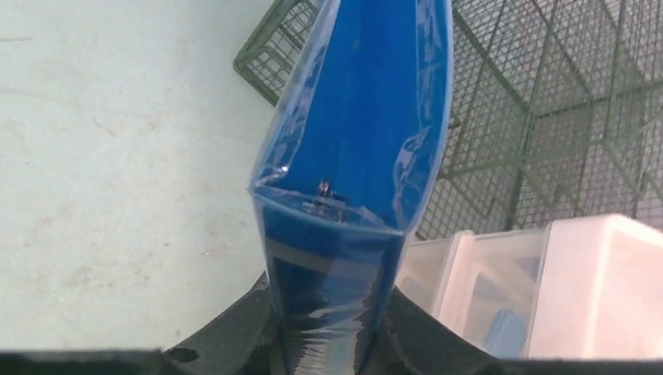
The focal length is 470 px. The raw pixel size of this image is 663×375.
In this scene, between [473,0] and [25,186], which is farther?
[473,0]

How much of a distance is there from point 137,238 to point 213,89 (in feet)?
0.426

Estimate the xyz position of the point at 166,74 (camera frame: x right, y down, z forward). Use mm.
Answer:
(-119, -81, 345)

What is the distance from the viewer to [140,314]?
0.990ft

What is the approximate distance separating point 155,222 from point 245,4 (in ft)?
0.656

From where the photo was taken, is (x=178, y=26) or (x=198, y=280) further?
(x=178, y=26)

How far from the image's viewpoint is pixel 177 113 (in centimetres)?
34.4

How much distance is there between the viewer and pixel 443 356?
0.236 ft

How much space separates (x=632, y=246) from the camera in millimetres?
249

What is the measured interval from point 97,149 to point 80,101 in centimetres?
3.2

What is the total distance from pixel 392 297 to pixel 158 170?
0.264m

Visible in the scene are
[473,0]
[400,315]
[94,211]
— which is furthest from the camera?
[473,0]

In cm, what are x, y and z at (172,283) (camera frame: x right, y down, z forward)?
(-10.9, 6.6, 31.9)

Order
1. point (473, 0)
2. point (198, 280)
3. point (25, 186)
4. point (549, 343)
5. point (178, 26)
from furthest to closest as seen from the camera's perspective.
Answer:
point (473, 0) > point (178, 26) > point (198, 280) > point (25, 186) > point (549, 343)

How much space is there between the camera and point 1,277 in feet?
0.848

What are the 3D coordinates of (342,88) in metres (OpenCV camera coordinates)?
(0.002, -0.014, 0.069)

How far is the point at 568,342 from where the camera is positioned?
218 millimetres

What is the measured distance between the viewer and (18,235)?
26.7cm

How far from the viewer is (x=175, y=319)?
316 mm

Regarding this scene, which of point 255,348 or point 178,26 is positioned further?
point 178,26

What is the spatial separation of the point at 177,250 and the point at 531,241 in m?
0.230

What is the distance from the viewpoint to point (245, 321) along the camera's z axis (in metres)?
0.089

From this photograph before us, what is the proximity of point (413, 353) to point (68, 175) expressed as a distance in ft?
0.921
